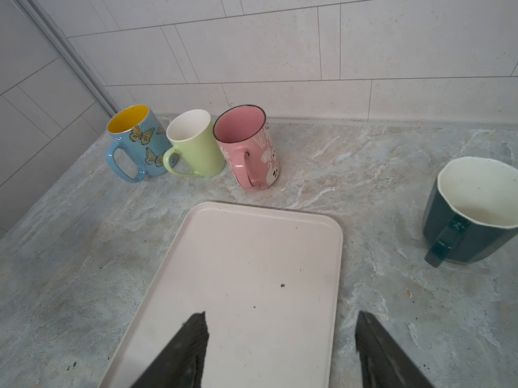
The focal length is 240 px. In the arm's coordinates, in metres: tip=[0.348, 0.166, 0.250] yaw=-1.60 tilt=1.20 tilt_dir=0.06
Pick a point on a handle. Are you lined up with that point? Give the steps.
Handle: at (452, 233)
Where the gripper would land if lowered straight down: (321, 386)
Error right in the image ≈ 0.145 m
Error up in the image ≈ 0.099 m
Image right, in the arm's axes = (cos(yaw), sin(yaw)) = (cos(-1.60), sin(-1.60)) = (-0.029, -1.000)
Image up, in the arm's axes = (-sin(yaw), cos(yaw)) = (1.000, -0.029)
Move = error right × image right + error up × image up = 0.145 × (-0.029, -1.000) + 0.099 × (1.000, -0.029) = (0.095, -0.148) m
Target = tip + move = (0.348, 0.166) + (0.095, -0.148) = (0.443, 0.018) m
Length of the move = √(0.095² + (-0.148)²) = 0.176 m
Lined up (within 0.02 m)? 0.176 ≥ 0.02, so no
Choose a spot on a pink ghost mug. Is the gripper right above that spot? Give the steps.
Pink ghost mug: at (240, 128)
Where the gripper would land if lowered straight down: (321, 386)
Error right in the image ≈ -0.095 m
Error up in the image ≈ 0.326 m
Image right, in the arm's axes = (cos(yaw), sin(yaw)) = (cos(-1.60), sin(-1.60)) = (-0.029, -1.000)
Image up, in the arm's axes = (-sin(yaw), cos(yaw)) = (1.000, -0.029)
Move = error right × image right + error up × image up = -0.095 × (-0.029, -1.000) + 0.326 × (1.000, -0.029) = (0.329, 0.086) m
Target = tip + move = (0.348, 0.166) + (0.329, 0.086) = (0.677, 0.252) m
Length of the move = √(0.329² + 0.086²) = 0.340 m
Lined up (within 0.02 m)? 0.340 ≥ 0.02, so no
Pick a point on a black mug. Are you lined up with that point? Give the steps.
Black mug: at (484, 202)
Where the gripper would land if lowered straight down: (321, 386)
Error right in the image ≈ 0.208 m
Error up in the image ≈ 0.147 m
Image right, in the arm's axes = (cos(yaw), sin(yaw)) = (cos(-1.60), sin(-1.60)) = (-0.029, -1.000)
Image up, in the arm's axes = (-sin(yaw), cos(yaw)) = (1.000, -0.029)
Move = error right × image right + error up × image up = 0.208 × (-0.029, -1.000) + 0.147 × (1.000, -0.029) = (0.141, -0.212) m
Target = tip + move = (0.348, 0.166) + (0.141, -0.212) = (0.489, -0.046) m
Length of the move = √(0.141² + (-0.212)²) = 0.255 m
Lined up (within 0.02 m)? 0.255 ≥ 0.02, so no
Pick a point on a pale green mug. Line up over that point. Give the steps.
Pale green mug: at (207, 157)
Where the gripper would land if lowered straight down: (321, 386)
Error right in the image ≈ -0.169 m
Error up in the image ≈ 0.314 m
Image right, in the arm's axes = (cos(yaw), sin(yaw)) = (cos(-1.60), sin(-1.60)) = (-0.029, -1.000)
Image up, in the arm's axes = (-sin(yaw), cos(yaw)) = (1.000, -0.029)
Move = error right × image right + error up × image up = -0.169 × (-0.029, -1.000) + 0.314 × (1.000, -0.029) = (0.319, 0.160) m
Target = tip + move = (0.348, 0.166) + (0.319, 0.160) = (0.667, 0.326) m
Length of the move = √(0.319² + 0.160²) = 0.357 m
Lined up before moving (within 0.02 m)? 0.357 ≥ 0.02, so no
